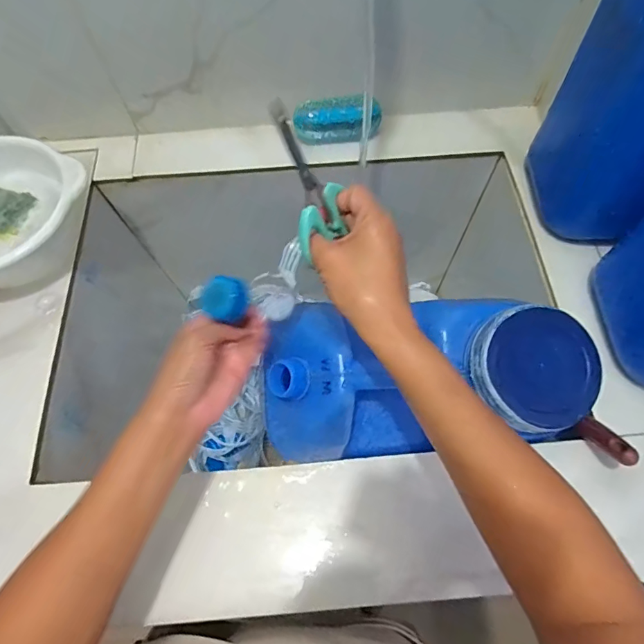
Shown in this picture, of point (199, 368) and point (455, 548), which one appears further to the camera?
point (455, 548)

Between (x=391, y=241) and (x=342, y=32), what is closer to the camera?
(x=391, y=241)

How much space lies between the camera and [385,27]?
556 millimetres

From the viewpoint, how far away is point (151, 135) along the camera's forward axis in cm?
67.3

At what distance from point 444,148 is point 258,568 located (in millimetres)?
582

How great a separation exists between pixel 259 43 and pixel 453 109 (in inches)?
11.24

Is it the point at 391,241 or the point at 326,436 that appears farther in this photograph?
the point at 326,436

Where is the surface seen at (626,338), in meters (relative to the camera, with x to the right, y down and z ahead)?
(0.311, 0.017, 0.457)

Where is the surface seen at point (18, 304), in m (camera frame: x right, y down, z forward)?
(-0.372, -0.022, 0.548)

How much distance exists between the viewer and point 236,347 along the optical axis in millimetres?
396

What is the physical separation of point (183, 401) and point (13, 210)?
0.407 metres

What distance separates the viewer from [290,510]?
1.446ft

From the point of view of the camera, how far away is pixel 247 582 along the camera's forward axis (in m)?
0.418

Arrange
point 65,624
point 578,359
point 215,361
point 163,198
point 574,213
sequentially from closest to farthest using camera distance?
1. point 65,624
2. point 215,361
3. point 578,359
4. point 574,213
5. point 163,198

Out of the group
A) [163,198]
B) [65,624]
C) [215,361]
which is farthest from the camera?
[163,198]

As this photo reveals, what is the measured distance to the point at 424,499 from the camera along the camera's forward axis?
0.441m

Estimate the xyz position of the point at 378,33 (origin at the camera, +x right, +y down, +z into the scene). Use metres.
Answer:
(0.071, -0.361, 0.560)

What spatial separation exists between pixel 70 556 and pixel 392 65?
2.080 ft

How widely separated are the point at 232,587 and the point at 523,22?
2.408 ft

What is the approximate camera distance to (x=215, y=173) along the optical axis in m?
0.643

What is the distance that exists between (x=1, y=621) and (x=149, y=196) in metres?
0.568

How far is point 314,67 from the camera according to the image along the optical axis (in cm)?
60.0

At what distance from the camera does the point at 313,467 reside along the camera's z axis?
460 mm
